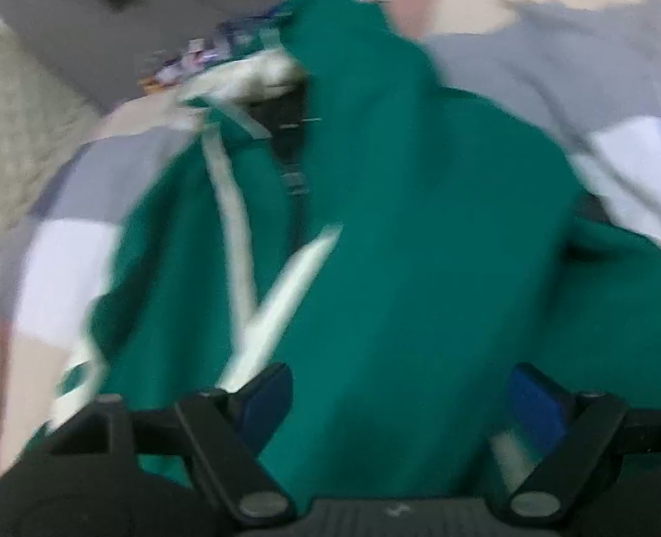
Kindly provide the distance between the point at x=155, y=281 and the point at x=108, y=331.
Options: 212 mm | 66 mm | 144 mm | 97 mm
66 mm
Q: distance between the point at x=105, y=163 and the point at x=228, y=206?
Options: 220 mm | 324 mm
324 mm
How far away does the point at x=275, y=250 sit from the point where this was shot?
Options: 363 mm | 1266 mm | 678 mm
363 mm
Compute the depth of the point at x=57, y=369 in camera coordinates.
Options: 497 mm | 231 mm | 107 mm
497 mm
Q: distance between the point at x=312, y=223 and the point at x=57, y=369?
Options: 109 mm | 208 mm | 397 mm | 757 mm
397 mm
From this vantage point, how far off is the point at x=155, y=281?
Options: 402 mm | 183 mm
402 mm
Distance of the point at x=108, y=331 from the lens?
Options: 362 mm | 216 mm
362 mm
quick q: the point at x=105, y=163 under 1500 mm from the cam?
Options: Yes | No
Yes
